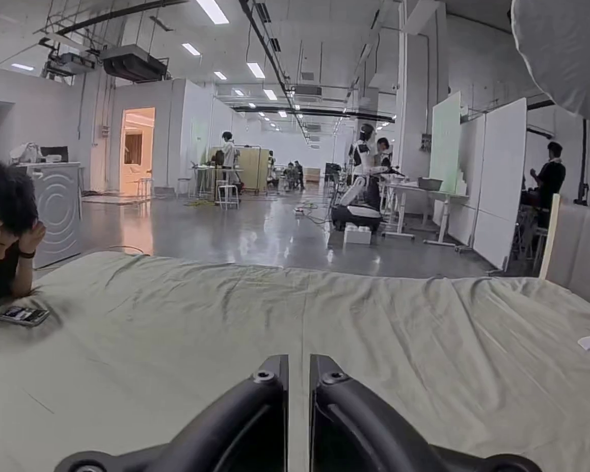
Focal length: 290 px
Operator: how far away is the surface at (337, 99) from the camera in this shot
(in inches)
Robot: 287.2in
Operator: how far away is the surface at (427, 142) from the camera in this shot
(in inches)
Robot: 214.3in
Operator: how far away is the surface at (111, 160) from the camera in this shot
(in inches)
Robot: 252.5in
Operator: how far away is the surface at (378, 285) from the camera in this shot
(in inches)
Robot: 36.4in
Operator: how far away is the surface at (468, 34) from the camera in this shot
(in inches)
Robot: 204.3in
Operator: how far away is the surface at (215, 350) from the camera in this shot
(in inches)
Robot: 20.7in
